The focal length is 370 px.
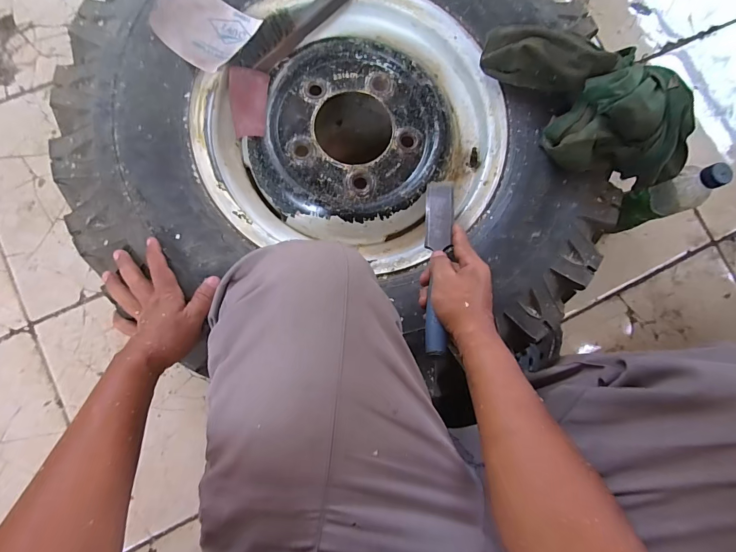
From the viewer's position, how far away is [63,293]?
0.62 m

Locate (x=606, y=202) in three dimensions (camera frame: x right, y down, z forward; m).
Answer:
(0.331, -0.102, 0.513)

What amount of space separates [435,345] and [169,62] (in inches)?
19.55

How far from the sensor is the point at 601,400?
32.1 centimetres

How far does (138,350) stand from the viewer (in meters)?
0.37

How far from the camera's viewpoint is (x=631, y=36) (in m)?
0.80

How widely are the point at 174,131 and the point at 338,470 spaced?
0.46 m

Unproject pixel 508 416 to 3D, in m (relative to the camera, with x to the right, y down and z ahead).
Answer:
(0.121, 0.121, 0.318)

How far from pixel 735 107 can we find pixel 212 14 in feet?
3.46

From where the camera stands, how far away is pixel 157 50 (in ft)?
1.58

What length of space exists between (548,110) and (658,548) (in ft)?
1.63

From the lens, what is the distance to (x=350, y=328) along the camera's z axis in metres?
0.28

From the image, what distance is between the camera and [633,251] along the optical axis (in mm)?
723

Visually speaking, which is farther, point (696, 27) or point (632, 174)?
point (696, 27)

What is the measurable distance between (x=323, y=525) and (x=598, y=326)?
0.65m

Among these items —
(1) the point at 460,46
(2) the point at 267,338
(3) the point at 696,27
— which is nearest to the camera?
(2) the point at 267,338

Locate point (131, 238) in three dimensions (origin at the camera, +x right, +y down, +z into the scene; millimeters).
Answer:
(-285, -45, 444)

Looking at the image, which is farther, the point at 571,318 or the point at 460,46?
the point at 571,318

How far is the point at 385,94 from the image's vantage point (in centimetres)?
55.6

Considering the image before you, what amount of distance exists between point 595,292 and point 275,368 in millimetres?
671

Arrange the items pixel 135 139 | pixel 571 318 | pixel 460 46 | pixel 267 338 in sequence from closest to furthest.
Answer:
pixel 267 338 → pixel 135 139 → pixel 460 46 → pixel 571 318

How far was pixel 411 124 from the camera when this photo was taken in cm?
55.4

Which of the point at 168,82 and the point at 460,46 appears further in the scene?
the point at 460,46
